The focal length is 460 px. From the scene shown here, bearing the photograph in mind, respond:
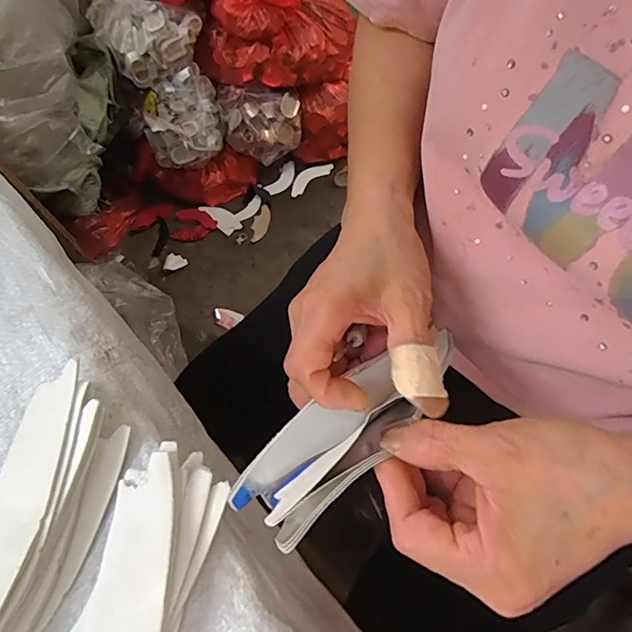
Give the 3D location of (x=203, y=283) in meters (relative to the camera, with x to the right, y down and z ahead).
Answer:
(-0.265, -0.081, 1.067)

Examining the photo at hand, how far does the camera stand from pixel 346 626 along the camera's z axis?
29.0 cm

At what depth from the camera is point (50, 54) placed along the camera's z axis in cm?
78.0

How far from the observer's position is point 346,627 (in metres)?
0.291

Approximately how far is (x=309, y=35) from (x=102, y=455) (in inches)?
39.79

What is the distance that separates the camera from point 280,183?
3.889ft

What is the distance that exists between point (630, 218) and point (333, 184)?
3.398 feet

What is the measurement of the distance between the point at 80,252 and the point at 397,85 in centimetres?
84.4

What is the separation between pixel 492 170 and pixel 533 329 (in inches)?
3.46

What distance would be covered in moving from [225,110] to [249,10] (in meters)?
0.221

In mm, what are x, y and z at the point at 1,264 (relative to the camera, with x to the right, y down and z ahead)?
(-219, -37, 309)

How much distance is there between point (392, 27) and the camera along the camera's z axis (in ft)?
0.941

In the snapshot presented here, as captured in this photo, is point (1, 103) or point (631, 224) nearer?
point (631, 224)

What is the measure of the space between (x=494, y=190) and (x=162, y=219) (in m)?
1.051

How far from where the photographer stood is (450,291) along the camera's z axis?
0.275 metres

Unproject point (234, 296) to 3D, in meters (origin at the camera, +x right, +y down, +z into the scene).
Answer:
(-0.192, -0.052, 1.068)

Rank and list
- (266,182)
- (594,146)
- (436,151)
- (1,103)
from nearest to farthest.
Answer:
(594,146), (436,151), (1,103), (266,182)

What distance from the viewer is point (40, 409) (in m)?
0.258

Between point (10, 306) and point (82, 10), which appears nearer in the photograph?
point (10, 306)

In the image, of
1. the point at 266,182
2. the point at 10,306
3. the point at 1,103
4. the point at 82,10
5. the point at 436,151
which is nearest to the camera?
the point at 436,151

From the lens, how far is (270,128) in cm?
103.0

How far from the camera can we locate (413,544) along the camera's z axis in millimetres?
203

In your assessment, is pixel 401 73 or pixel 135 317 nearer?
pixel 401 73
